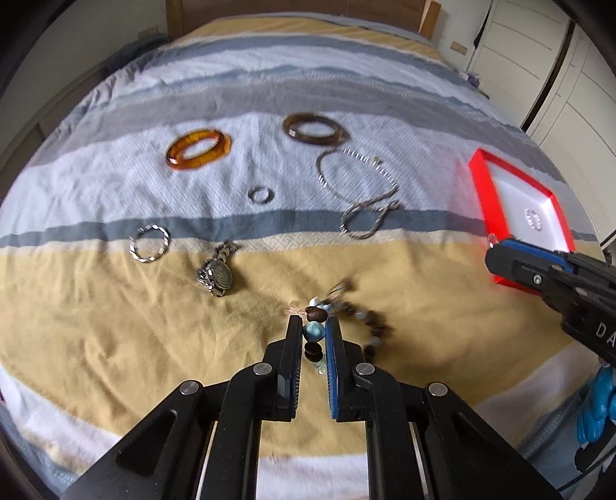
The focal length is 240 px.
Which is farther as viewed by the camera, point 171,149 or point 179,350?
point 171,149

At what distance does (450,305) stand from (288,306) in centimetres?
12.9

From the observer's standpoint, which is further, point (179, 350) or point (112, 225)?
point (112, 225)

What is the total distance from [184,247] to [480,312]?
26.0 cm

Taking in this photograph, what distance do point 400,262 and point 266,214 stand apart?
4.68 inches

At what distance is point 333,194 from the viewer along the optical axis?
0.215m

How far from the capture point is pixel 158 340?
139mm

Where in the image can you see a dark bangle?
(313, 130)

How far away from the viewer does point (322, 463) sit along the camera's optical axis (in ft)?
0.370

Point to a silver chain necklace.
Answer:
(362, 189)

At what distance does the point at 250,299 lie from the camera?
162 millimetres

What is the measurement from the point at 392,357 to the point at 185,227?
0.197 metres

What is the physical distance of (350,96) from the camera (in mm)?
327

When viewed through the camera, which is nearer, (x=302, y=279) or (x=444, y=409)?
(x=444, y=409)

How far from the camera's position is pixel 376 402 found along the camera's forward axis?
62 millimetres

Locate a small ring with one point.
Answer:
(261, 194)

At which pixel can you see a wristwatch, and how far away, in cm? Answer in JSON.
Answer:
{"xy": [216, 271], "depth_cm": 16.7}

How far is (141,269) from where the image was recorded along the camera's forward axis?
16.0cm

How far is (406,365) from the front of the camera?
0.480 feet

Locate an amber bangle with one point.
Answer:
[198, 149]

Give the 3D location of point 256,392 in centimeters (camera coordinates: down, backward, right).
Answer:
(4.3, -6.8, -1.9)

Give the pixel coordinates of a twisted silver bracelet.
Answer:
(149, 243)

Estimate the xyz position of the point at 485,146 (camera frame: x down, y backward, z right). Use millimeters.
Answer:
(-221, -323, 327)
